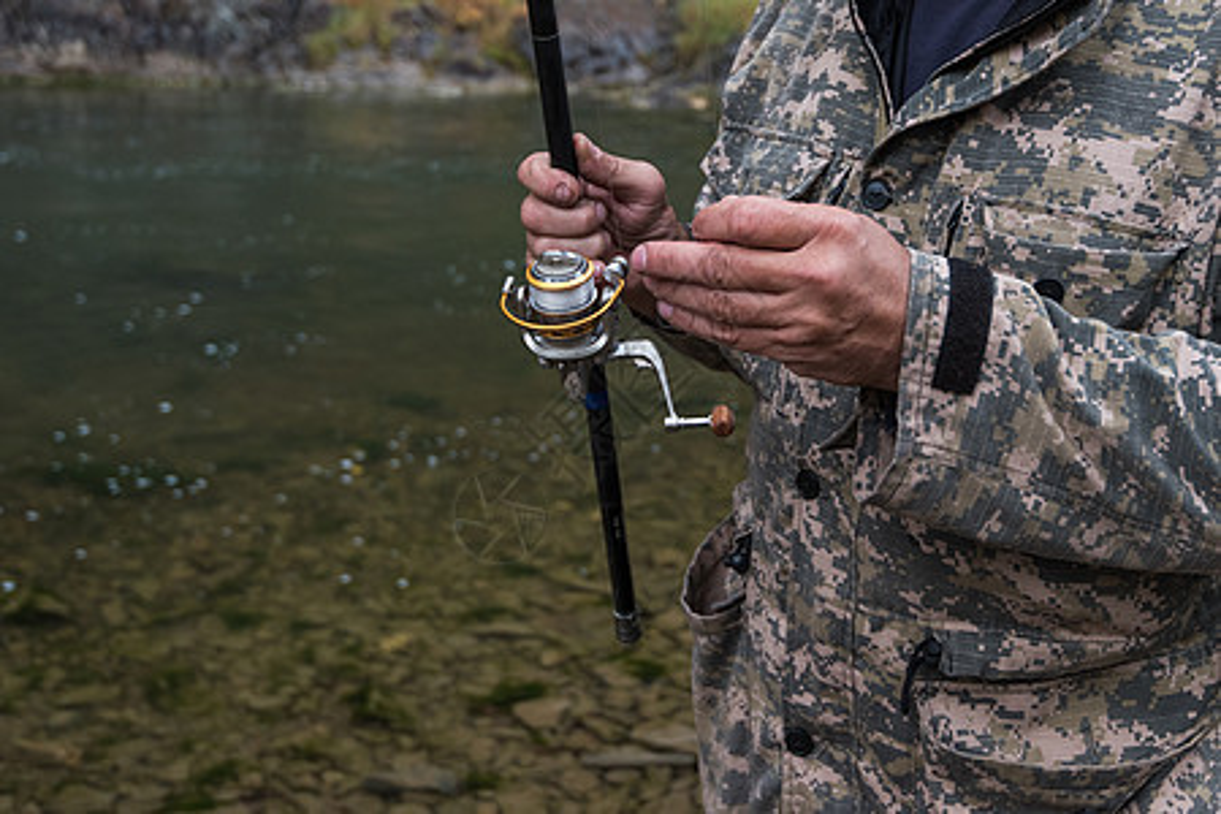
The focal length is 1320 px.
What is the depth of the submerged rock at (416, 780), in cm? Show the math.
Edges: (361, 783), (459, 780)
Physical size ≈ 31.3 cm
Size in pixels = sqrt((459 - 361)^2 + (783 - 780)^2) = 98 px
Depth = focal length * physical size / size in pixels = 1320 * 31.3 / 98 = 421.6 cm
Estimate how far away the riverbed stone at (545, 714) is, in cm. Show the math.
Edges: (512, 713), (571, 704)
Physical size ≈ 20.9 cm
Size in pixels = sqrt((571 - 512)^2 + (713 - 704)^2) = 60 px
Depth = focal length * physical size / size in pixels = 1320 * 20.9 / 60 = 459.8 cm
